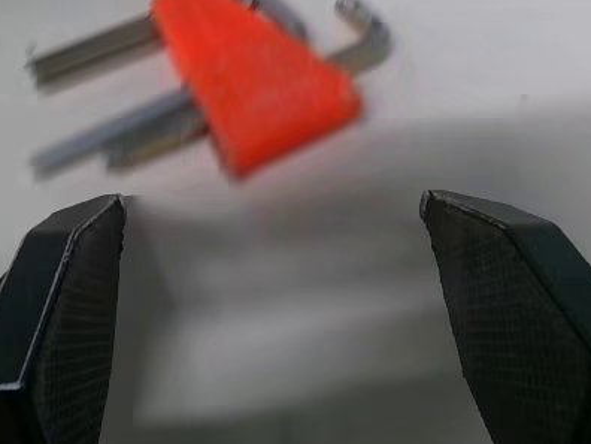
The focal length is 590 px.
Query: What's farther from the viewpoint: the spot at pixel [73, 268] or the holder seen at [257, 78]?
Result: The holder seen at [257, 78] is further away.
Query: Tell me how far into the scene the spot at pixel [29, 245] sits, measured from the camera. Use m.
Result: Roughly 0.070 metres from the viewpoint.
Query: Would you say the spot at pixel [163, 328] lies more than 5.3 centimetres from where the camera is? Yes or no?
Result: yes
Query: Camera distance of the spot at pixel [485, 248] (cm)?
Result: That's 8.3 centimetres.
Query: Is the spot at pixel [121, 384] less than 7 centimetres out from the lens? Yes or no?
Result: no
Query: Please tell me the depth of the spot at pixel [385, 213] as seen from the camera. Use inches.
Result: Close to 4.3 inches.
